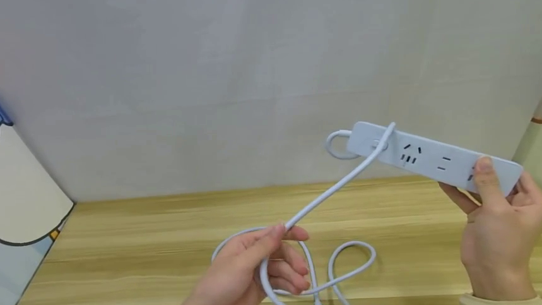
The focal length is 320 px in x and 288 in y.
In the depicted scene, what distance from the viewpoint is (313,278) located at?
0.528 m

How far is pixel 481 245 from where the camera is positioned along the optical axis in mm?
325

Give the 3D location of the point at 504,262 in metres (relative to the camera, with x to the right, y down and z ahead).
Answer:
(0.218, 0.115, 0.311)

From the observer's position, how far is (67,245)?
62.7 centimetres

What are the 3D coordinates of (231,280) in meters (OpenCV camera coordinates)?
(-0.037, 0.135, 0.293)

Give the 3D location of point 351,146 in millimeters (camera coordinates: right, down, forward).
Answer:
(102, -7, 423)

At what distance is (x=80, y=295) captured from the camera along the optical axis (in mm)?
529

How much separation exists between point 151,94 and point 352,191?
0.470 meters

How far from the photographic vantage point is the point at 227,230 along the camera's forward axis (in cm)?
63.7

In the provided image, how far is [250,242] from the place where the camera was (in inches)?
12.78

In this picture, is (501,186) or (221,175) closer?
(501,186)

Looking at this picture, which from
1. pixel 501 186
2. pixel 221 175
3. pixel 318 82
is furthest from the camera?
pixel 221 175

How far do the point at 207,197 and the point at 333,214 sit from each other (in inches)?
11.08

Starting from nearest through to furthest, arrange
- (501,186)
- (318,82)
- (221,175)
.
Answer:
(501,186)
(318,82)
(221,175)

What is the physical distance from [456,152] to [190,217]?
50.6cm

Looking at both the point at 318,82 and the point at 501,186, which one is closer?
the point at 501,186

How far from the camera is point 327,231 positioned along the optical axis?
0.635 metres

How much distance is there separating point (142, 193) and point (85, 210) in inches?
5.52

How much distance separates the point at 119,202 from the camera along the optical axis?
72.8 centimetres

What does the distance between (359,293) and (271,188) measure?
314 mm

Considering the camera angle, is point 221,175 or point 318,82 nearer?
point 318,82

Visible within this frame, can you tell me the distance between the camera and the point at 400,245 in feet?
1.924

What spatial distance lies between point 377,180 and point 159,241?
1.592 ft
